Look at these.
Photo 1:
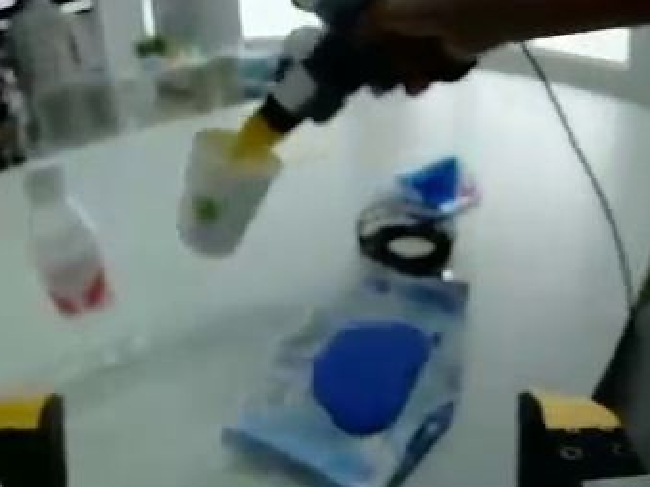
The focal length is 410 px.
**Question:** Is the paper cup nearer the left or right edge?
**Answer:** left

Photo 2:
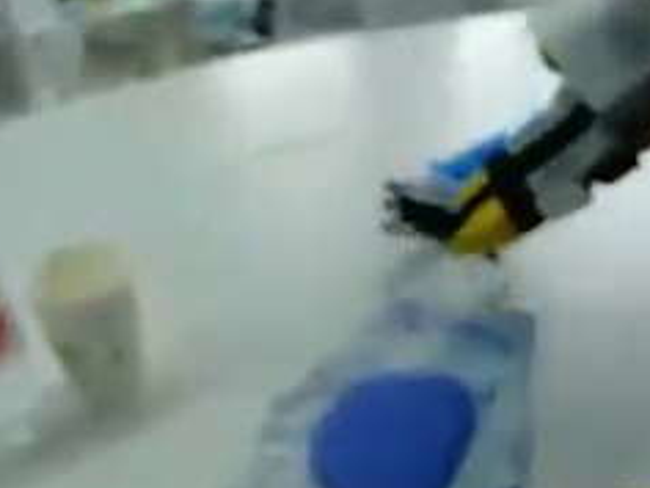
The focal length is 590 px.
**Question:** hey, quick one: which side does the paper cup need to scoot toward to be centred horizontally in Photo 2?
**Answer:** right

